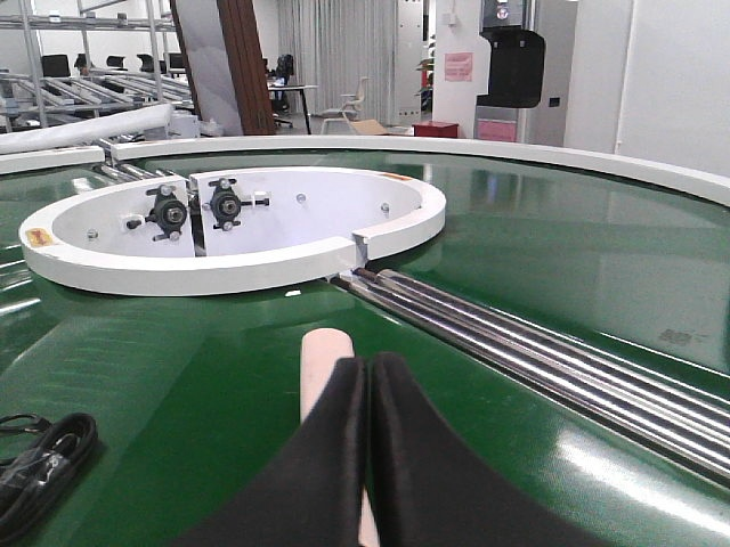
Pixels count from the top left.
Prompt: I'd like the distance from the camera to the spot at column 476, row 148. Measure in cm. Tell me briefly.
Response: Roughly 156.1 cm.

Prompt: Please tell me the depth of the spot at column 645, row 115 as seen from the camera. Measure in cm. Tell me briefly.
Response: About 330.1 cm.

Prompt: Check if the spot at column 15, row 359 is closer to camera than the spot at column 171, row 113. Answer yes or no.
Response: Yes.

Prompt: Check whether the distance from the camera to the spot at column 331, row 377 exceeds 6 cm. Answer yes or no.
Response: Yes.

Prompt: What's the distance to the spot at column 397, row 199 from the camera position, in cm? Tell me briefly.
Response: The spot at column 397, row 199 sits about 105.0 cm away.

